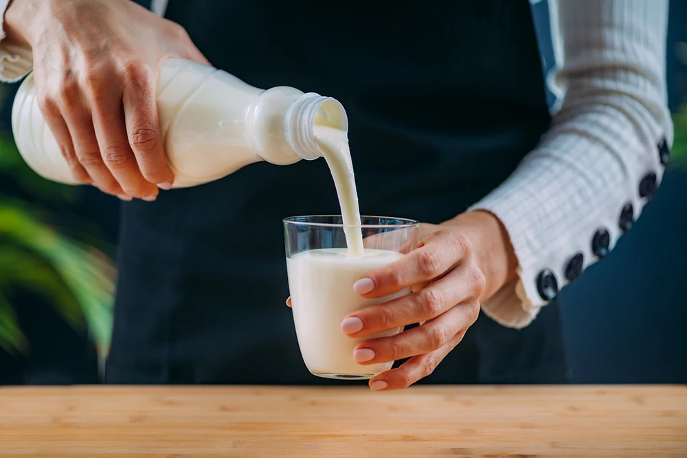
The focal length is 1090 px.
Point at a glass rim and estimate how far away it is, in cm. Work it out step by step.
Pixel: (341, 224)
Endpoints: (282, 220), (419, 223)
Span in the image = √((419 - 282)² + (223 - 220)²) = 137 px
True span ≈ 8.0 cm
Depth = focal length · true span / span in the image = 1090 · 8.0 / 137 = 63.6 cm
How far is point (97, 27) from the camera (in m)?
0.657
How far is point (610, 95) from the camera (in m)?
0.855
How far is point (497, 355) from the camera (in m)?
0.882
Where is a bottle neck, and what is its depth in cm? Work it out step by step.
Pixel: (308, 121)
Endpoints: (291, 147), (332, 98)
Span in the image = √((332 - 291)² + (147 - 98)²) = 64 px
True span ≈ 3.6 cm
Depth = focal length · true span / span in the image = 1090 · 3.6 / 64 = 61.3 cm
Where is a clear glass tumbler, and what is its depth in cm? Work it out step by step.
Pixel: (334, 285)
Endpoints: (321, 375), (363, 216)
Span in the image = √((363 - 321)² + (375 - 216)²) = 164 px
True span ≈ 9.5 cm
Depth = focal length · true span / span in the image = 1090 · 9.5 / 164 = 63.1 cm
